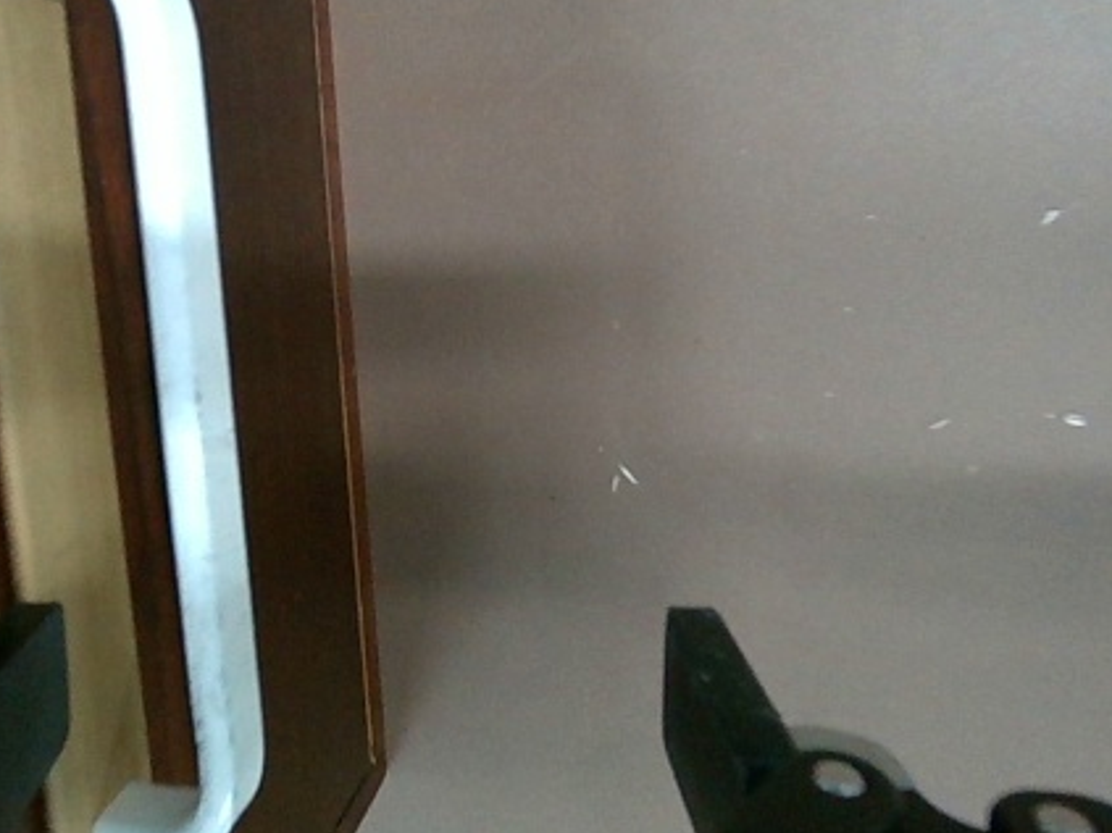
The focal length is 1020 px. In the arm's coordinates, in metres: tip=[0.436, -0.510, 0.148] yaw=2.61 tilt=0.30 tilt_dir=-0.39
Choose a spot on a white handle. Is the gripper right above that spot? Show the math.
White handle: at (153, 823)
Spot straight below the gripper: (544, 414)
Error right in the image: about -0.042 m
Error up in the image: about -0.037 m
Image right, in the arm's axes = (cos(yaw), sin(yaw)) = (cos(2.61), sin(2.61)) = (-0.862, 0.507)
Image up, in the arm's axes = (-sin(yaw), cos(yaw)) = (-0.507, -0.862)
Move = error right * image right + error up * image up = -0.042 * (-0.862, 0.507) + (-0.037) * (-0.507, -0.862) = (0.055, 0.011) m
New position = tip + move = (0.436, -0.510) + (0.055, 0.011) = (0.491, -0.499) m
Length of the move = sqrt(0.055^2 + 0.011^2) = 0.056 m
Lined up (within 0.02 m)? 0.056 >= 0.02, so no
